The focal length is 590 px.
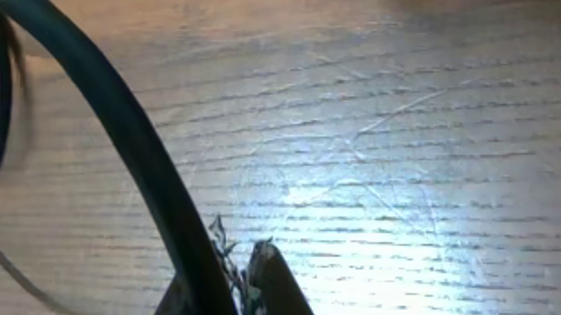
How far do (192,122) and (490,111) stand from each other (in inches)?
3.24

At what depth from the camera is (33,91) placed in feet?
0.626

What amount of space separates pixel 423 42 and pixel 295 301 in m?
0.091

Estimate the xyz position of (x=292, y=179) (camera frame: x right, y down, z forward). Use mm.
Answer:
(3, 6, 172)

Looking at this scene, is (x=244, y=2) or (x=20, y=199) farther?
(x=20, y=199)

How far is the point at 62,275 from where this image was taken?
0.697ft

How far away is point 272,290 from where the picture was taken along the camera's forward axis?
8.0 cm

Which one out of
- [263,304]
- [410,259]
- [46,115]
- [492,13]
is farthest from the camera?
[46,115]

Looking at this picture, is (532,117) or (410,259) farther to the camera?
(410,259)

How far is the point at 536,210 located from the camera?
0.155 m

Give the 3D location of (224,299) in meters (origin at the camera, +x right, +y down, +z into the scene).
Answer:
(-0.007, 0.018, 0.076)

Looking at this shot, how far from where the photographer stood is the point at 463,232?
162 mm

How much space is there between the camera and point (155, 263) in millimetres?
197

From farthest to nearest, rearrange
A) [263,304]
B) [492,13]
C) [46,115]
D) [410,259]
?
[46,115] > [410,259] > [492,13] > [263,304]

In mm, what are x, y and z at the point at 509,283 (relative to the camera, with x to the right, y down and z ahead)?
(58, 32, 163)

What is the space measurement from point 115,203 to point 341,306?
0.258ft

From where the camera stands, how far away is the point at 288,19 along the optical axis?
157mm

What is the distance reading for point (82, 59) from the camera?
82 mm

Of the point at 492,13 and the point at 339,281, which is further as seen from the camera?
the point at 339,281

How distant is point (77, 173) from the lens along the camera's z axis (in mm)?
196

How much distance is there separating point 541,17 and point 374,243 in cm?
7.3
